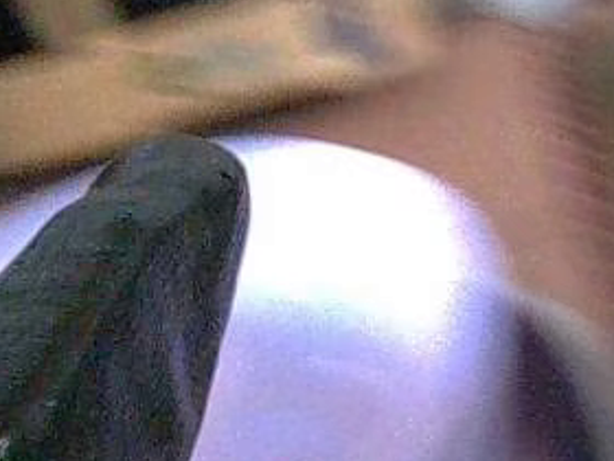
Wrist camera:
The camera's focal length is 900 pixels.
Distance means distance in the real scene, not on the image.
* **point-to-point distance point (x=134, y=330)–point (x=465, y=330):** 10.7 cm.
* **point-to-point distance point (x=601, y=159)–point (x=439, y=143):** 6.8 cm.
* **greater camera distance (point (x=134, y=330), point (x=540, y=222)):** Point (x=540, y=222).
* **point (x=601, y=159) depth (from camera):** 30.7 cm.
* **3D dist point (x=540, y=222) to point (x=130, y=299):** 23.0 cm.
* **far object point (x=439, y=143) vs point (x=465, y=330):** Point (x=439, y=143).
